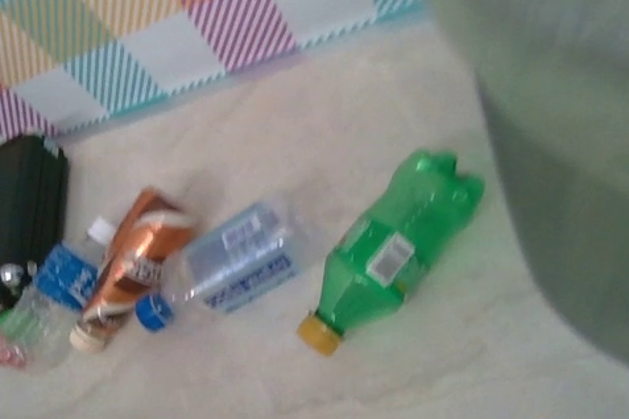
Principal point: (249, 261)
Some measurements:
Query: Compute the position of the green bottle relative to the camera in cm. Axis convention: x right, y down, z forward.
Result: [9.4, -0.5, 33.4]
